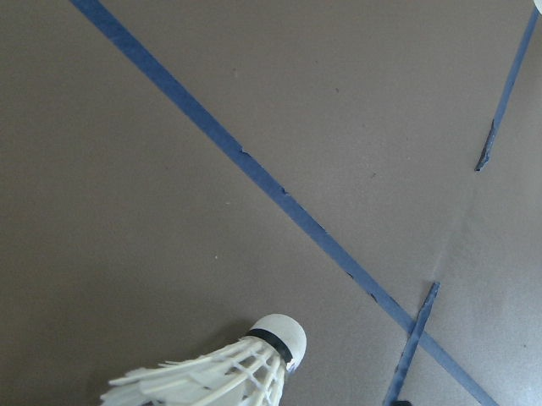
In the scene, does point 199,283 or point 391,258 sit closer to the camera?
point 199,283

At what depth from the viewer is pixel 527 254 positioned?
374 mm

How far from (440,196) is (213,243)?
197mm

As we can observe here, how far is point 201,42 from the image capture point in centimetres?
20.6

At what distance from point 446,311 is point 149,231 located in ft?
0.749

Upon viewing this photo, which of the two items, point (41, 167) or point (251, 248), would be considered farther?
point (251, 248)

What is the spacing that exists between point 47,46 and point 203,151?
0.258ft

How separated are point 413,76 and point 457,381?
23.1 cm

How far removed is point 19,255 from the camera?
15.2 centimetres

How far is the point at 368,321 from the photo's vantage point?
0.249m

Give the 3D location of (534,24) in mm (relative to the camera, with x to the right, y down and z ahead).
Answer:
(296, -209, 445)

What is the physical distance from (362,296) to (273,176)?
3.76 inches

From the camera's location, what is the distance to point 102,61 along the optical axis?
0.177m

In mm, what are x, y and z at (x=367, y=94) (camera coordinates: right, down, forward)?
(66, -80, 273)

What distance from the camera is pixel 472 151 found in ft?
1.117

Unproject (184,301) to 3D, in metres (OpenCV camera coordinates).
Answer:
(-0.040, 0.042, 0.184)

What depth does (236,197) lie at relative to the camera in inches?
8.10

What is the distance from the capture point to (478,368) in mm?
311

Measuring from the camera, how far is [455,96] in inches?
13.21

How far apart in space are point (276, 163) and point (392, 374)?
0.509 feet

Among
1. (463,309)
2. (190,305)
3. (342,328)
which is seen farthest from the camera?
(463,309)

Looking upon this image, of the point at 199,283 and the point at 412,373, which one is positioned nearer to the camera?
the point at 199,283

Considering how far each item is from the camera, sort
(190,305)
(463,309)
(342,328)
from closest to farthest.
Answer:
1. (190,305)
2. (342,328)
3. (463,309)
